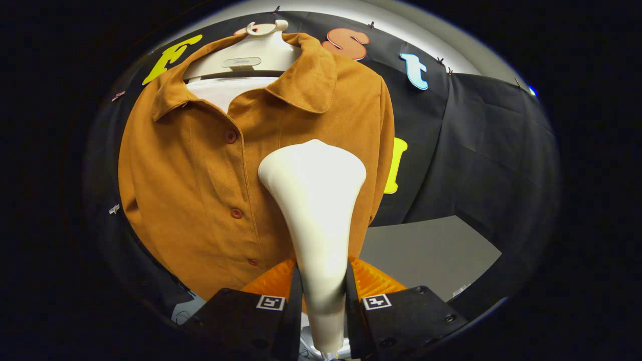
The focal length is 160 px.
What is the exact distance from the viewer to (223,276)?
199 millimetres

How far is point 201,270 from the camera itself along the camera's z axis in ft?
0.596

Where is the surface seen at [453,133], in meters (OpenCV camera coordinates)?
(0.769, -0.372, 0.698)

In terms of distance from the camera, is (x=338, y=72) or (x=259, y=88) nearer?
(x=259, y=88)

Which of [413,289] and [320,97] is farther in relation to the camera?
[320,97]

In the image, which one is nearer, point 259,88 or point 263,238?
point 259,88

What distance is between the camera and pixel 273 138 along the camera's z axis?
0.162m

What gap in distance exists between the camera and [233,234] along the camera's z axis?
0.185 metres

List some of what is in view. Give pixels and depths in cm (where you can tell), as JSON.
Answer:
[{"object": "white garment steamer", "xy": [316, 200]}, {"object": "rust-brown buttoned shirt", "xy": [200, 170], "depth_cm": 14.9}, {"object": "white hanger", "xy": [251, 52]}]

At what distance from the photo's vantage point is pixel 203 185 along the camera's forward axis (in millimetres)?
156

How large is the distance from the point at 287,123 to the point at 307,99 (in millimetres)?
36

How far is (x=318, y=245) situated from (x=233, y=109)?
0.166 meters

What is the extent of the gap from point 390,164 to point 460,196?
895 mm

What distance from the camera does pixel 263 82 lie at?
0.451ft

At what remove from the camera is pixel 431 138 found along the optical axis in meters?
0.768

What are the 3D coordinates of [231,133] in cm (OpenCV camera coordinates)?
(-9.6, -6.4, 14.1)

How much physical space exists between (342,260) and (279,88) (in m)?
0.178

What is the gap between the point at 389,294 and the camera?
6.6 cm
